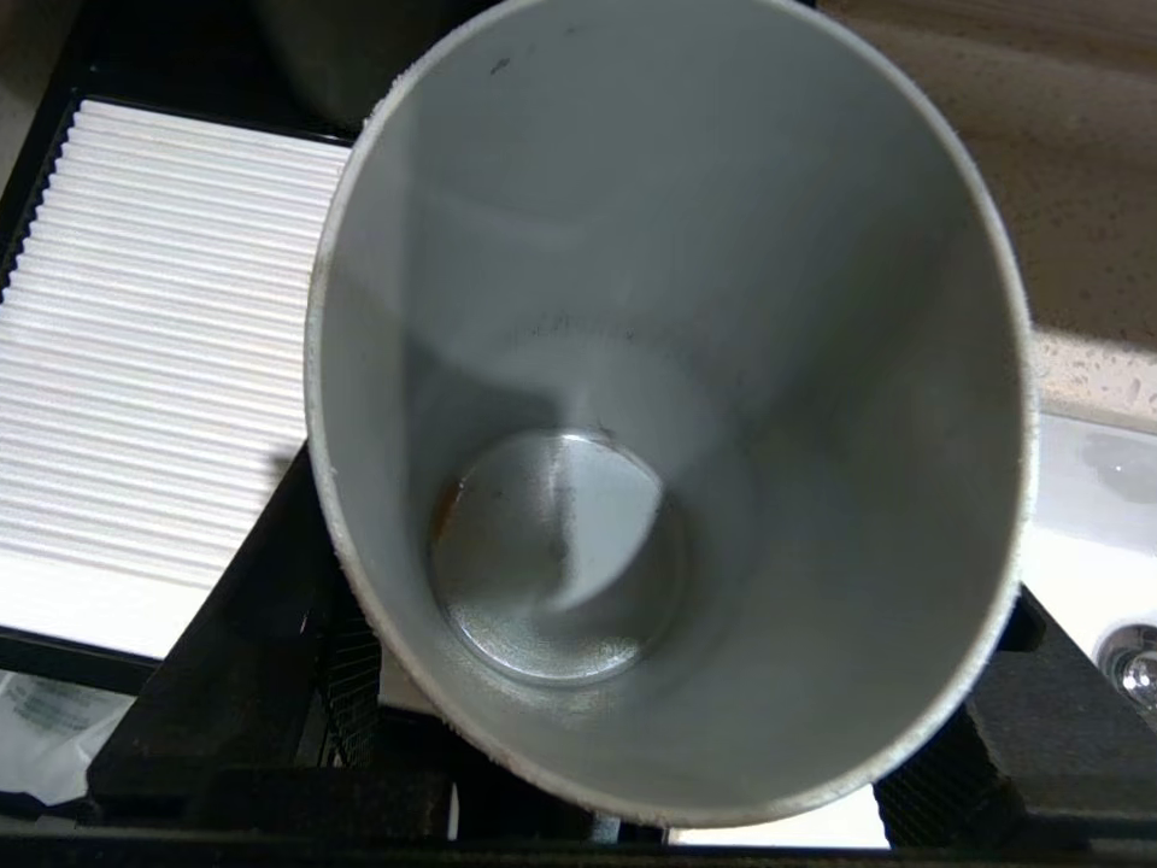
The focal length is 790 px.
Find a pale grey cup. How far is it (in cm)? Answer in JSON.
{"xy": [669, 393], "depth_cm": 15.0}
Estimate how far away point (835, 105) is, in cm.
8.7
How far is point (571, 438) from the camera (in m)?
0.17
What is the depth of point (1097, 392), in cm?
28.2
